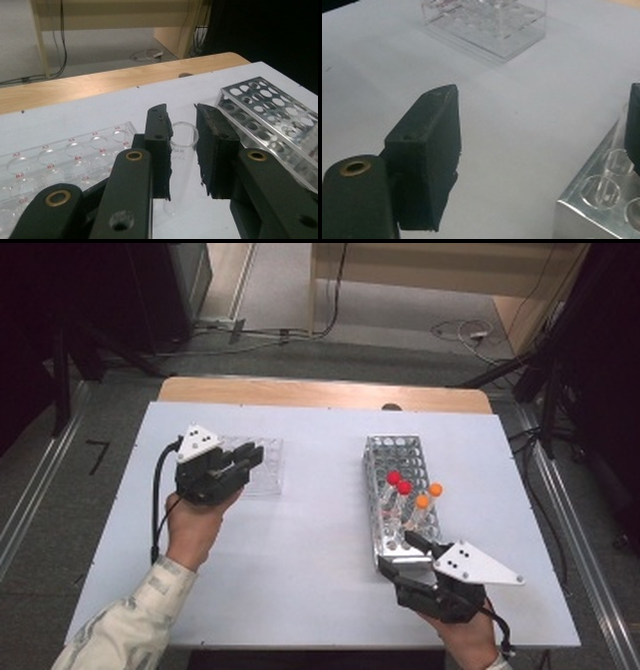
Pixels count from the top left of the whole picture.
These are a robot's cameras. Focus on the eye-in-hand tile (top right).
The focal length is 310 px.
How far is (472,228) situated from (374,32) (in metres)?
0.326

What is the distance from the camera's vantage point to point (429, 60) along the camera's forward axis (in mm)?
381

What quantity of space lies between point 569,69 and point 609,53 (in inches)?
2.37

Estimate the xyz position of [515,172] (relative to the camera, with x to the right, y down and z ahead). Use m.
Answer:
(0.028, 0.043, 0.252)

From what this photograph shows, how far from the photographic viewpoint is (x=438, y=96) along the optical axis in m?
0.094

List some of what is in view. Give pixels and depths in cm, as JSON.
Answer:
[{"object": "counter", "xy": [326, 82], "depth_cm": 36.7}]

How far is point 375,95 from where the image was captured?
1.123 feet

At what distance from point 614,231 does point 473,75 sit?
24.8 centimetres

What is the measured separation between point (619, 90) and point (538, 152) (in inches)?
4.72

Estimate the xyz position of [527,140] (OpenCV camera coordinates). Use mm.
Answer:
(42, 19, 274)

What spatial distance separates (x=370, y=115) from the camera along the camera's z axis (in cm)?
32.1

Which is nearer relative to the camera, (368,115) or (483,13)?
(368,115)

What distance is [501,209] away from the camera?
0.756 ft

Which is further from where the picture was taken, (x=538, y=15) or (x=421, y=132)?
(x=538, y=15)

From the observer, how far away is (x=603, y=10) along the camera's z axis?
0.436 m

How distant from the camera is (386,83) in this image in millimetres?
356

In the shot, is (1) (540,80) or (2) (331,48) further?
(2) (331,48)

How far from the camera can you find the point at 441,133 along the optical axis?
84 millimetres
